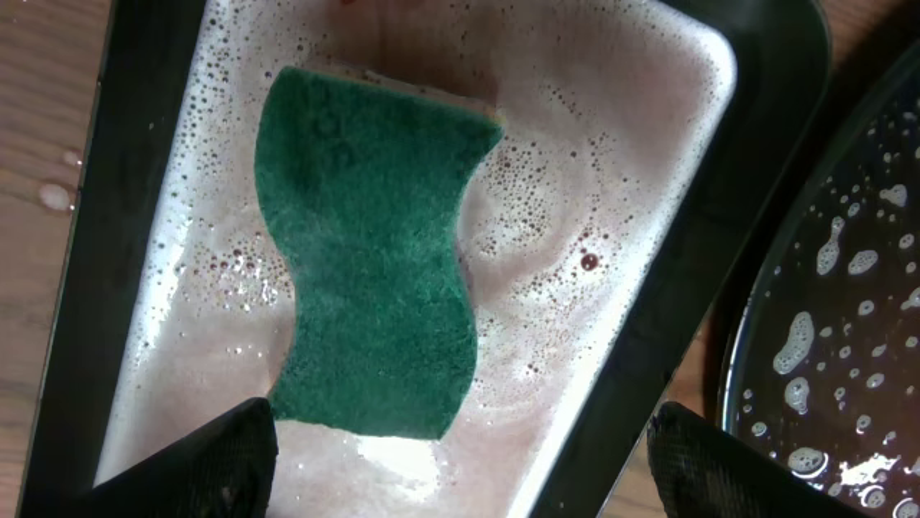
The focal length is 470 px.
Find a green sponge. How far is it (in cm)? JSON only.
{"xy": [371, 151], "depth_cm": 13.6}
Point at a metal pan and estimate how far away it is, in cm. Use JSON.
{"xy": [614, 78], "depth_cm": 16.9}
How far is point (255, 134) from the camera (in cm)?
15.8
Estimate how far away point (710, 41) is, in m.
0.170
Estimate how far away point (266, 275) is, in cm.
17.2
